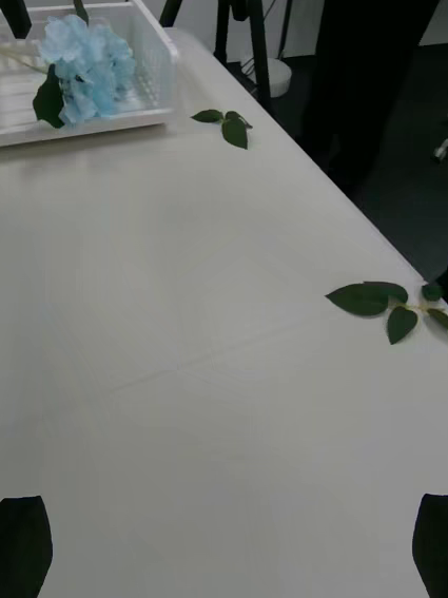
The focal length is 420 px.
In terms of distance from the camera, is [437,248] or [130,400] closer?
[130,400]

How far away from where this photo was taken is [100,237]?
0.561m

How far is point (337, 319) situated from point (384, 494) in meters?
0.200

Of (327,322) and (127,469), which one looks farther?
(327,322)

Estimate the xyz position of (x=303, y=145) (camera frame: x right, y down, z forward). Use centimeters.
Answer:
(36.9, -71.8, 193.8)

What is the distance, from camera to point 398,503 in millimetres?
380

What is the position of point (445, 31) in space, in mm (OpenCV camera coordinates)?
(1491, -1805, 2788)

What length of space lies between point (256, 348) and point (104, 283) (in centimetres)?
20.4

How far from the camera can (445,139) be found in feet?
6.755

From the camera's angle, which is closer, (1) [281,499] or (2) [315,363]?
(1) [281,499]

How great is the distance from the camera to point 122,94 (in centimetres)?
77.6

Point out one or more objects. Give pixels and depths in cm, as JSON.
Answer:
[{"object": "blue flowers", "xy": [85, 55], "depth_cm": 63.5}]

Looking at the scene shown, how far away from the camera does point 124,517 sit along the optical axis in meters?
0.356

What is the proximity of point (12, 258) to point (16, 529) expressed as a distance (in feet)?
1.671

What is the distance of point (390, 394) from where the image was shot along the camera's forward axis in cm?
44.8

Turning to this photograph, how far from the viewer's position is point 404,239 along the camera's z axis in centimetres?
171.1

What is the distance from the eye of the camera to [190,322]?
48.7cm

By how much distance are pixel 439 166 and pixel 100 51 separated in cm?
189.7
